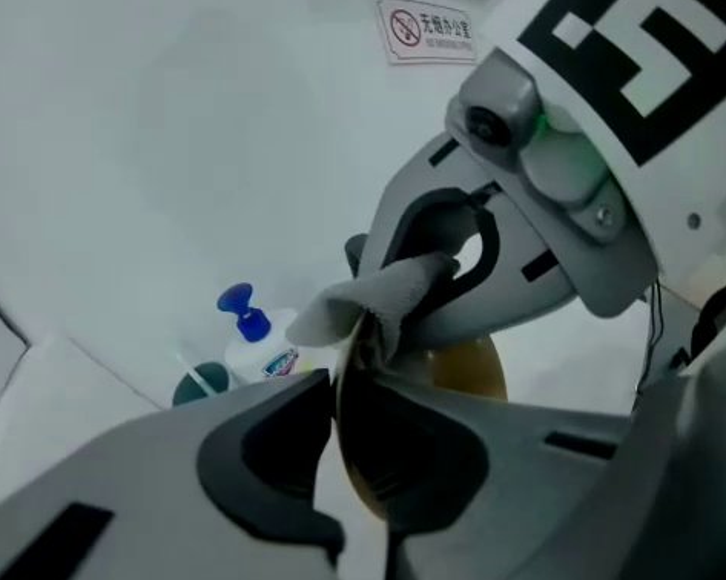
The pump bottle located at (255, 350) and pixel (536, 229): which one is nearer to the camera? Pixel (536, 229), I think.
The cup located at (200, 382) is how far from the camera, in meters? Maybe 0.231 m.
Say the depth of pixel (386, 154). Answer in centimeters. Pixel (386, 154) sits about 32.4 cm away.
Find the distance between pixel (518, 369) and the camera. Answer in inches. Looks like 14.0 in.
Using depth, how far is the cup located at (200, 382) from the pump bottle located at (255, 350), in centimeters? Looks like 10.0 cm.
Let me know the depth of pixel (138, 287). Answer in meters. The camera is 0.215 m from pixel (138, 287).
